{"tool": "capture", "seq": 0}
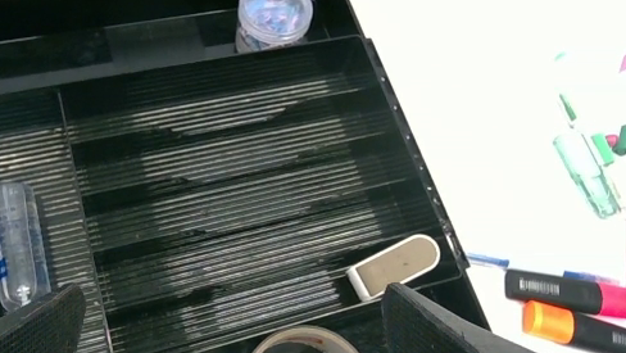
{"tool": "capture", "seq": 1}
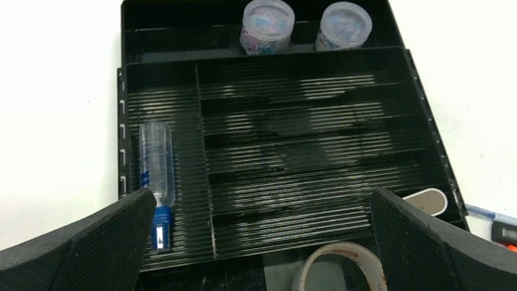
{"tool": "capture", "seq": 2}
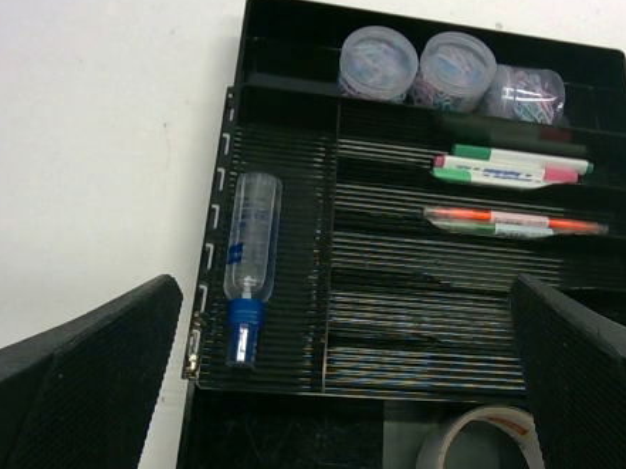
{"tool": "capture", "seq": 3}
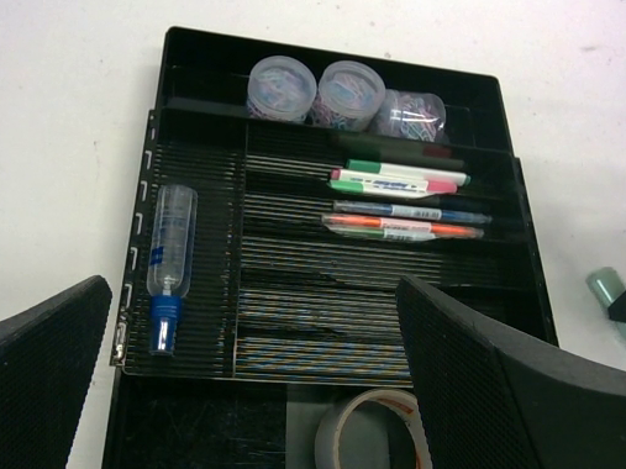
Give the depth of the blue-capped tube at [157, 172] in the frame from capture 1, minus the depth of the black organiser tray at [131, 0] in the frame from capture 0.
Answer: -64 mm
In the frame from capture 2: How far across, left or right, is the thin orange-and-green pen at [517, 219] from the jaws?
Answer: right: 126 mm
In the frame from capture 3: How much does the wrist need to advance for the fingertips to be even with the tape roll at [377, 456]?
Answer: approximately 32 mm
